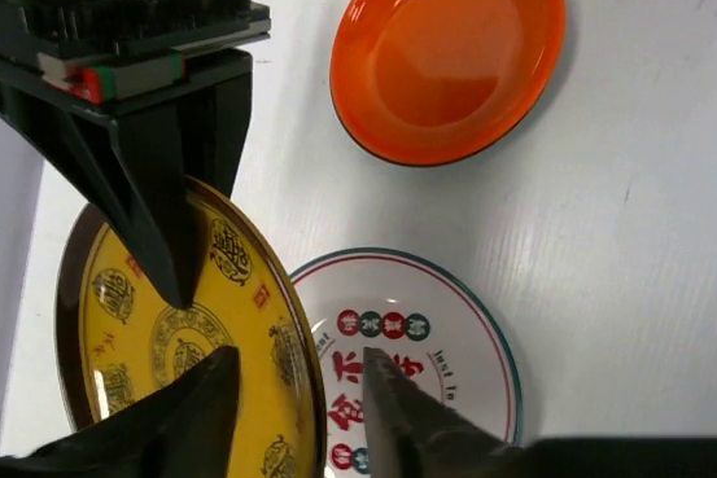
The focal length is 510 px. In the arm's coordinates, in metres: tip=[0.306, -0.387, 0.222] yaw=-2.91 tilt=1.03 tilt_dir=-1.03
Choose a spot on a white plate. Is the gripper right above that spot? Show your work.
White plate: pixel (388, 299)
Going straight down, the gripper lands at: (298, 358)
Offset right in the image ≈ -0.043 m, after correcting for the viewing angle (in raw pixels, the point is right of the landing spot)
Offset up in the image ≈ 0.031 m
Image right, in the arm's axes = (cos(yaw), sin(yaw)) = (cos(-2.91), sin(-2.91)) = (-0.973, -0.230)
Image up, in the arm's axes = (-sin(yaw), cos(yaw)) = (0.230, -0.973)
Move = offset right × image right + offset up × image up = -0.043 × (-0.973, -0.230) + 0.031 × (0.230, -0.973) = (0.049, -0.020) m
New position = tip + move = (0.306, -0.387) + (0.049, -0.020) = (0.355, -0.407) m
Distance to move = √(0.049² + (-0.020)²) = 0.053 m
Lined up (within 0.02 m)? 0.053 ≥ 0.02, so no
